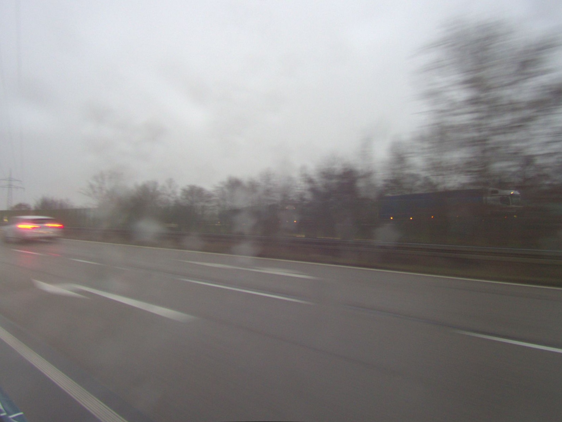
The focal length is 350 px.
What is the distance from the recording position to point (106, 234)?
64.1 feet

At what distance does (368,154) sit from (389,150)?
2739mm

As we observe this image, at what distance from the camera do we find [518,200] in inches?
501

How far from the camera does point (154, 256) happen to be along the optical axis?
12.4 meters

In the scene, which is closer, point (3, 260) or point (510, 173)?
point (3, 260)

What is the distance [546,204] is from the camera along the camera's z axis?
38.6ft

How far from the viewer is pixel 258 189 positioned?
53953 mm

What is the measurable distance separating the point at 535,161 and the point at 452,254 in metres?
6.07

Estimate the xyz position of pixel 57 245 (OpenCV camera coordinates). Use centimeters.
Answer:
(-1107, 168, 1688)

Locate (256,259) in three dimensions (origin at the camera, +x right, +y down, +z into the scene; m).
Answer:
(-0.81, 1.54, 11.33)

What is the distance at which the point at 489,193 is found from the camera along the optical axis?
45.9 feet

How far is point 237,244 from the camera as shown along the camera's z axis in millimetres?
14370

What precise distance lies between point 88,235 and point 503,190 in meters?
23.8

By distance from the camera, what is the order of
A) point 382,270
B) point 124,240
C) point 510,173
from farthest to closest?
point 124,240 > point 510,173 > point 382,270

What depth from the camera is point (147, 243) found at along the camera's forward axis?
17.7 meters

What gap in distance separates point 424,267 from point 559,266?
9.09 feet

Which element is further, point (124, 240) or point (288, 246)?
point (124, 240)

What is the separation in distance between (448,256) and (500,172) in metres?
6.33

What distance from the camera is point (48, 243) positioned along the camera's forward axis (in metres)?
16.3

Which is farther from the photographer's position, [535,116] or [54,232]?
[54,232]

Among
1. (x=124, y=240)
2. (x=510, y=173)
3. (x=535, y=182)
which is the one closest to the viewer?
(x=535, y=182)

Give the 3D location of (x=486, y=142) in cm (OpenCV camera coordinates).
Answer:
(767, -247, 1346)

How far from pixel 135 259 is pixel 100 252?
3.32m
